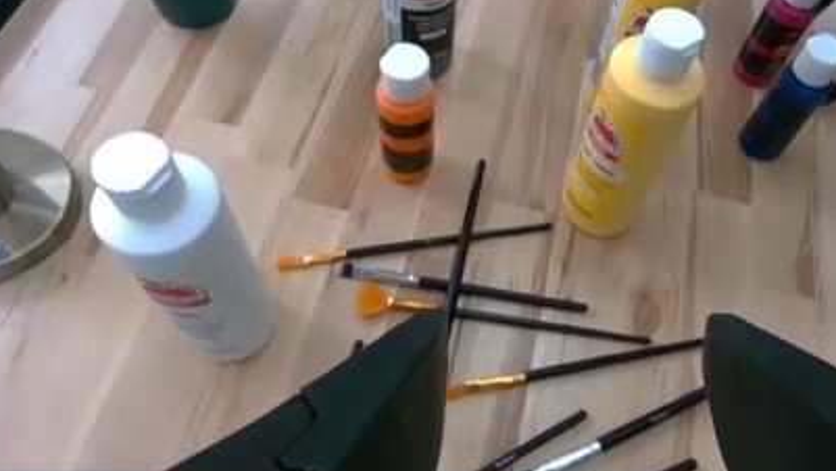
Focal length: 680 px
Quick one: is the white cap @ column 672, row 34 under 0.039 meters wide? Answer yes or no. yes
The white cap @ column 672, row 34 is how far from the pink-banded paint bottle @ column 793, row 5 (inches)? 8.0 inches
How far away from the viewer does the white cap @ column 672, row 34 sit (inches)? 12.4 inches
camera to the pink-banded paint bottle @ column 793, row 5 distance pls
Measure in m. 0.465 meters
